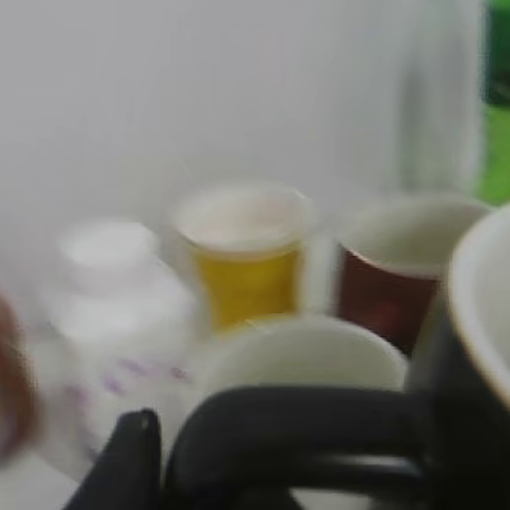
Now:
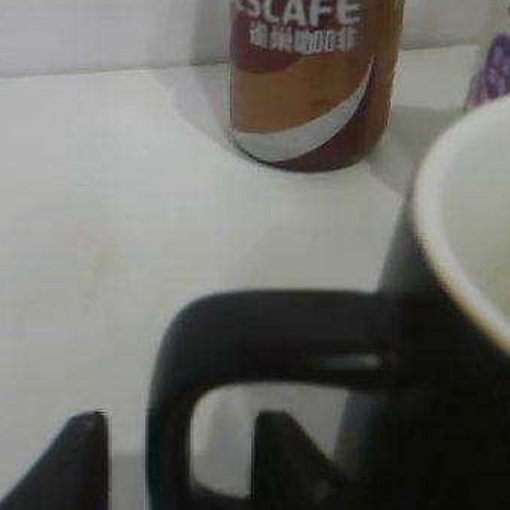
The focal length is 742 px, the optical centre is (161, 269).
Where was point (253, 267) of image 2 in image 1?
out of view
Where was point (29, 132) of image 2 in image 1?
out of view
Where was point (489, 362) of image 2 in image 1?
on the gripper
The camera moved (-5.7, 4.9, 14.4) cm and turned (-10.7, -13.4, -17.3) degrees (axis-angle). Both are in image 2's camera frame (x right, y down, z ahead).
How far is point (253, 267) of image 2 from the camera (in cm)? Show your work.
In image 1: out of view, so can't triangulate
Estimated depth ≈ 21.7 cm
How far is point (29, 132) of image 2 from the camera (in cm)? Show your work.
In image 1: out of view, so can't triangulate
Estimated depth ≈ 29.1 cm
